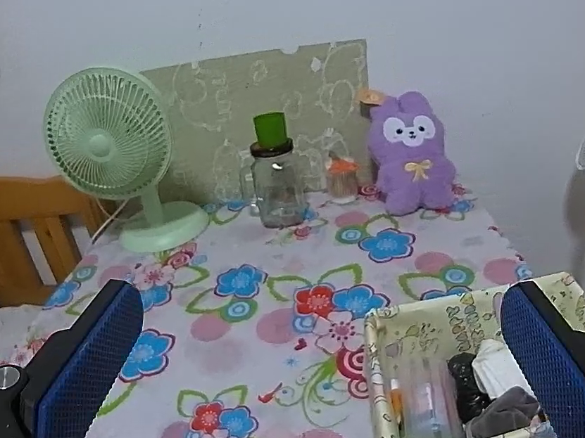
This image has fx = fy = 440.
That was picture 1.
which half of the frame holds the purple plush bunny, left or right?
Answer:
Right.
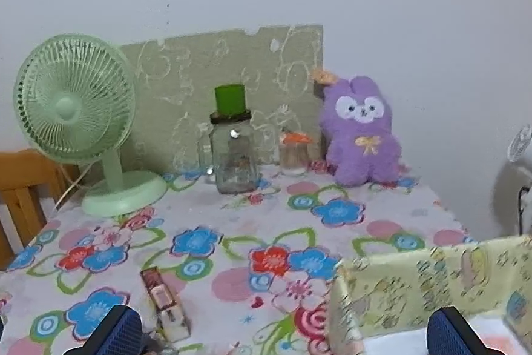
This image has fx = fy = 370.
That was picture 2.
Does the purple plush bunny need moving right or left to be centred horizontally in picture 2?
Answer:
Left.
